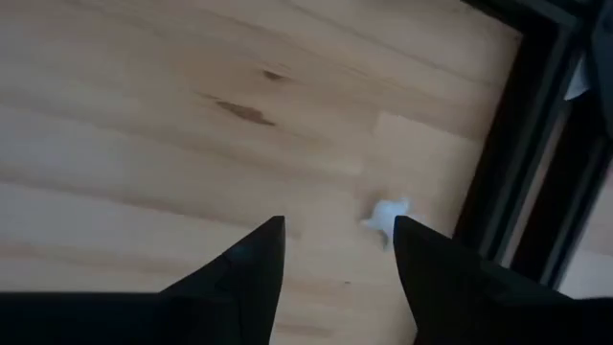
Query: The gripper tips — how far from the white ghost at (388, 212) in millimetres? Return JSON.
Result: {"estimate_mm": 70}
